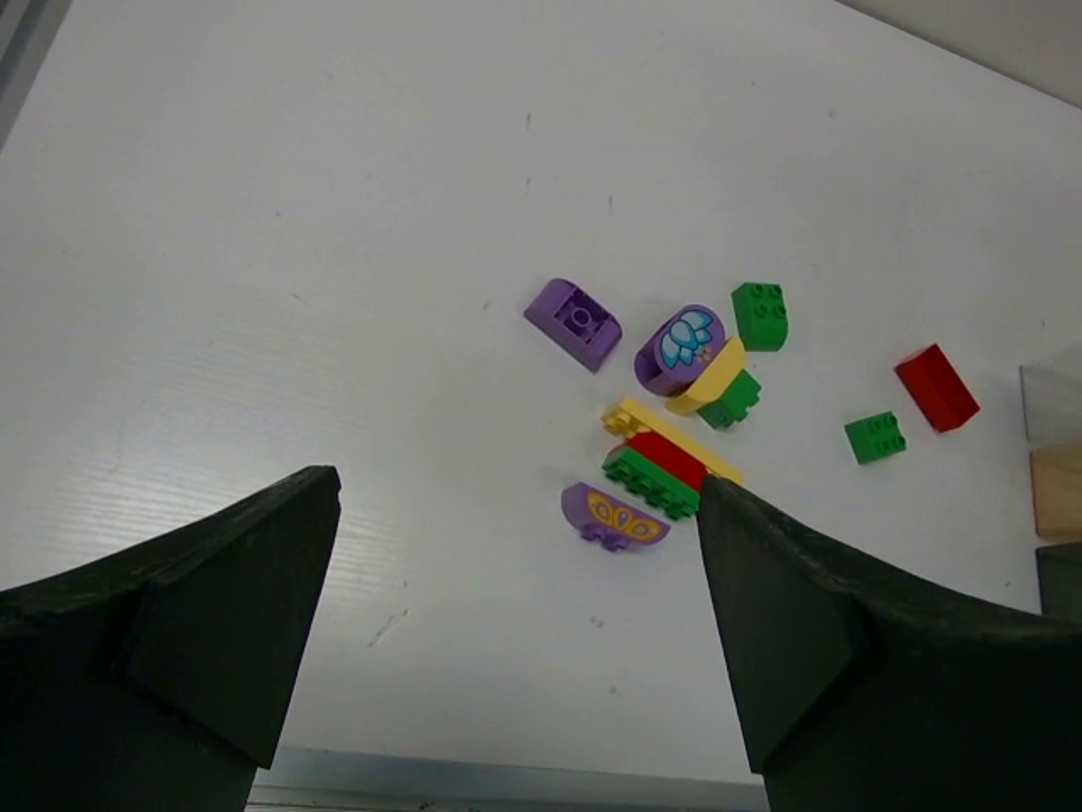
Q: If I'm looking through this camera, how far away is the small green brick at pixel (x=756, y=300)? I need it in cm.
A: 48.7 cm
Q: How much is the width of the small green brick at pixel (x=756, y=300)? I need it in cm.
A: 3.6 cm
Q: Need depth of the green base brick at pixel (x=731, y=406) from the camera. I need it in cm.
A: 43.9 cm
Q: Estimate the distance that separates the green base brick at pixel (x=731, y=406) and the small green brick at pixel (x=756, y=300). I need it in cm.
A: 9.7 cm
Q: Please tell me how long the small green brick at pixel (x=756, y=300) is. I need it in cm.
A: 5.1 cm
